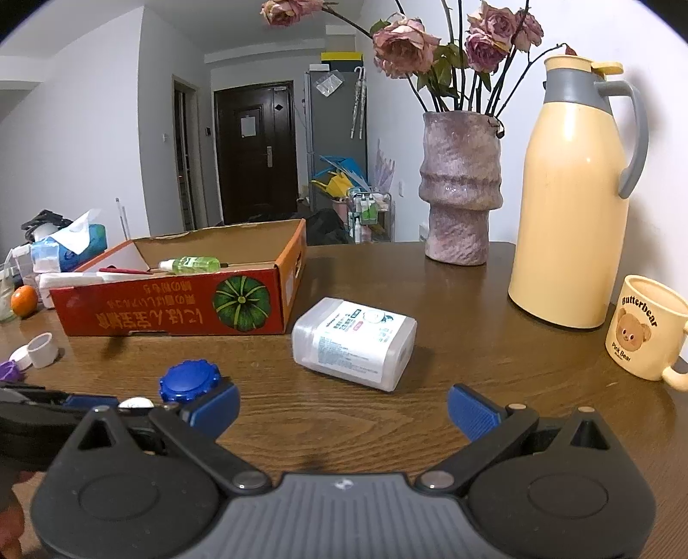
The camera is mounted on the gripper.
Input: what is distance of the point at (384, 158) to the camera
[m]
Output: About 2.105 metres
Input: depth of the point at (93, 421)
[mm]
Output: About 64 millimetres
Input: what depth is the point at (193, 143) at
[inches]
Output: About 132.1 inches
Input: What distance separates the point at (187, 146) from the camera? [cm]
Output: About 328.4 centimetres
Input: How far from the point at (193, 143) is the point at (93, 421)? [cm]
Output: About 436.2 centimetres
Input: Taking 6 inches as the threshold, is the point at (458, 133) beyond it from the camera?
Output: Yes
